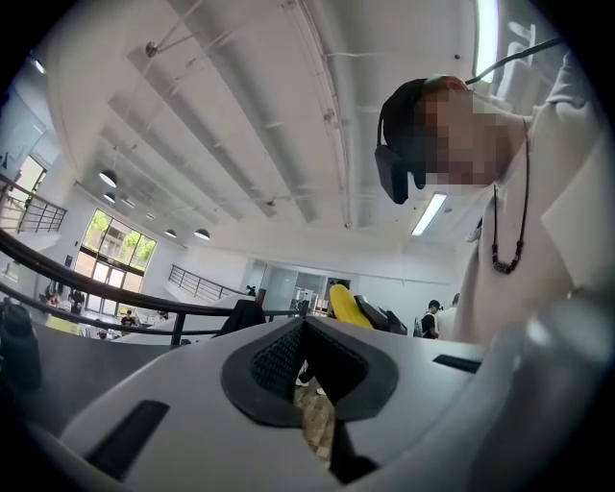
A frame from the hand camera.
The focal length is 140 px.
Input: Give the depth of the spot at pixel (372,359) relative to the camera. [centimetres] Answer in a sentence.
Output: The spot at pixel (372,359) sits 5.5 cm from the camera.
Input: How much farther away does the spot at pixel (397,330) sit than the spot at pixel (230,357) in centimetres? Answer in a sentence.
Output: Taking the spot at pixel (230,357) as the reference, the spot at pixel (397,330) is farther away by 20.2 cm.
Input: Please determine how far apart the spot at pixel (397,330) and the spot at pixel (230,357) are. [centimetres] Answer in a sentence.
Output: From the spot at pixel (397,330) to the spot at pixel (230,357) it is 33.2 cm.
